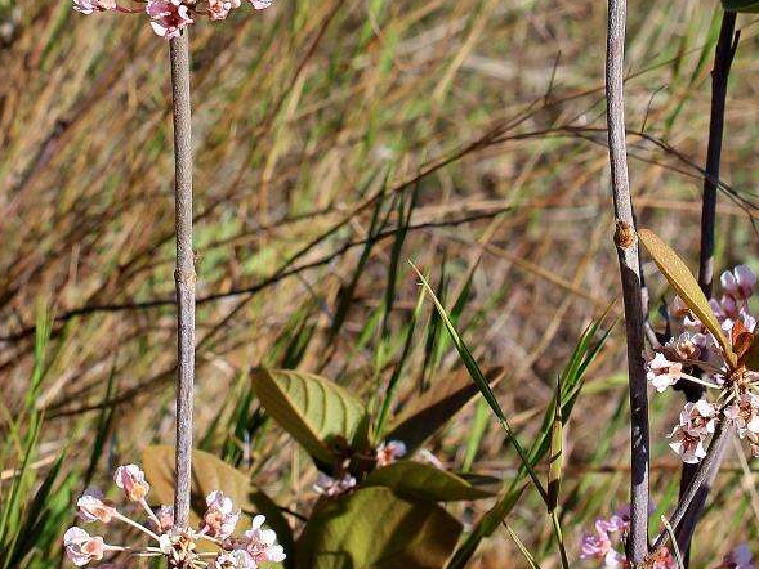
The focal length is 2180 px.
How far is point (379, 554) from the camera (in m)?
0.70
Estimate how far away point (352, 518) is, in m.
0.71
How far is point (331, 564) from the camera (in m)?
0.72
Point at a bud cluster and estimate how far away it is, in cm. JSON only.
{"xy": [172, 545], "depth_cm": 62.8}
